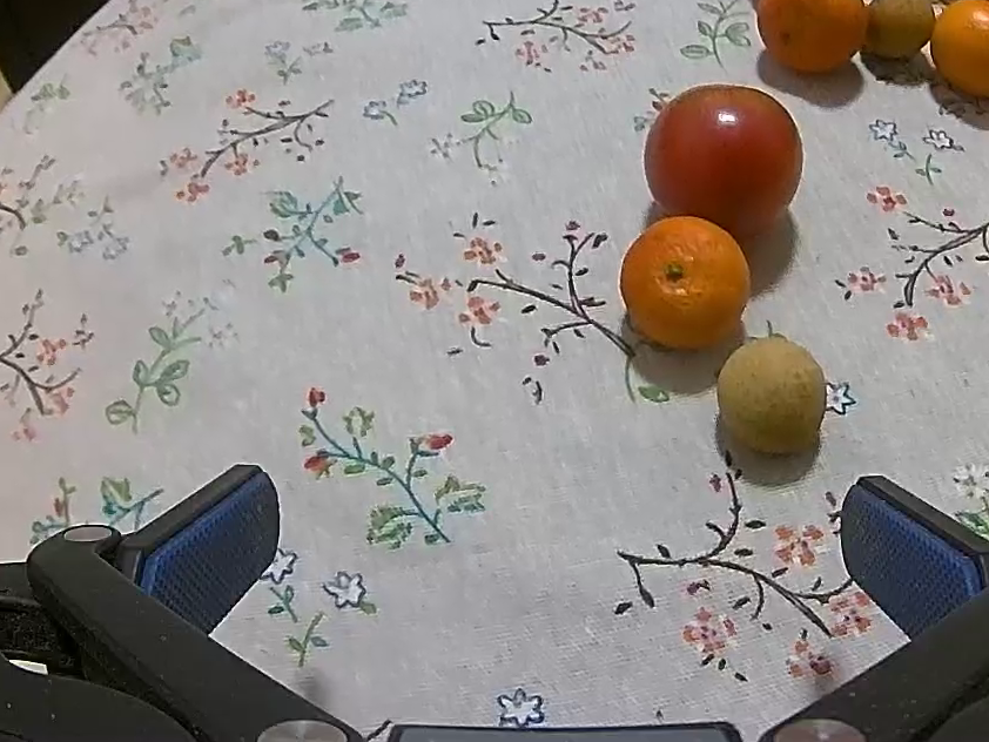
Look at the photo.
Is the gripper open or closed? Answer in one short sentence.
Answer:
The gripper is open.
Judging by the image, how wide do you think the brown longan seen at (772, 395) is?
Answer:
A grasp on the brown longan seen at (772, 395) requires a jaw opening of about 2.5 centimeters.
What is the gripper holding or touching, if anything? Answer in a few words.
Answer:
Nothing at all
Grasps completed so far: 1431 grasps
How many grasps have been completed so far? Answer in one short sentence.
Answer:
So far, 1431 grasps have been completed.
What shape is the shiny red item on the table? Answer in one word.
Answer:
Round
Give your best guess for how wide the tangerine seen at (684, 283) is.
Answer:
Edge to edge, the tangerine seen at (684, 283) spans 3.1 centimeters.
